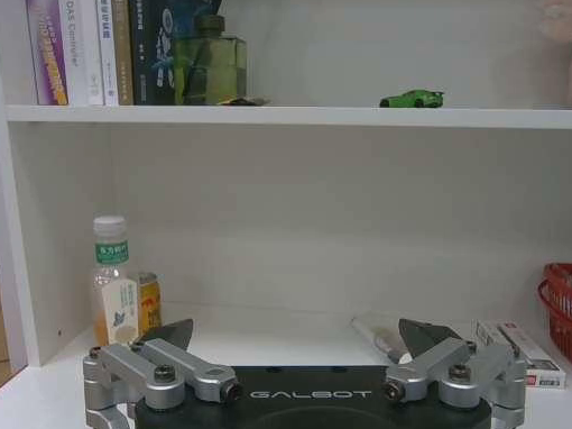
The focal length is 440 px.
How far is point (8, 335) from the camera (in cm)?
88.6
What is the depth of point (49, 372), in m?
0.586
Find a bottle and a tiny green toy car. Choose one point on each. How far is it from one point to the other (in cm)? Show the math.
Bottle: pixel (113, 298), depth ≈ 57.1 cm
Tiny green toy car: pixel (418, 97), depth ≈ 54.3 cm
Gap across the image ≈ 46.2 cm
Depth gap = 57.1 - 54.3 = 2.8 cm
Straight-line distance = √(gap across the image² + depth gap²) = √(46.2² + 2.8²) = 46.3 cm
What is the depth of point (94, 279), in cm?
57.7
